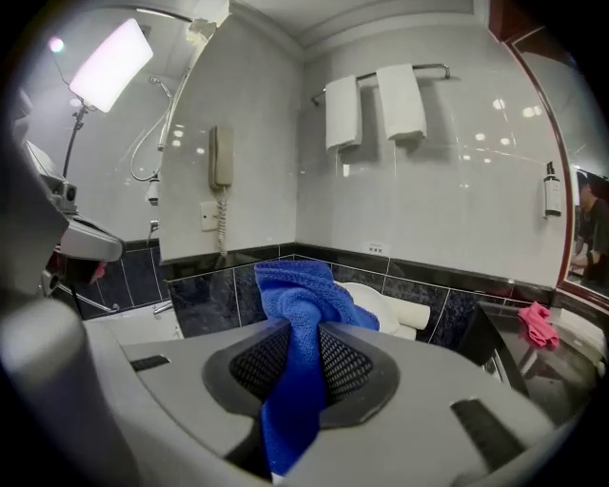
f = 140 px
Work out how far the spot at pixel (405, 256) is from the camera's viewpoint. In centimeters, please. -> Approximately 43.7 centimeters.
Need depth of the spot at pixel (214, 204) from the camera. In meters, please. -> About 0.408 meters.
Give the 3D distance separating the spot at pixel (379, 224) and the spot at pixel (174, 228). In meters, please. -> 0.664 meters or so.
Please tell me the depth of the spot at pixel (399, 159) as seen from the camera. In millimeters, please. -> Roughly 404 millimeters.
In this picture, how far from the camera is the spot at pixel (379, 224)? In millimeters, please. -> Approximately 484 millimeters.
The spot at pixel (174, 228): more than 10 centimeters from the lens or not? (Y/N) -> Y
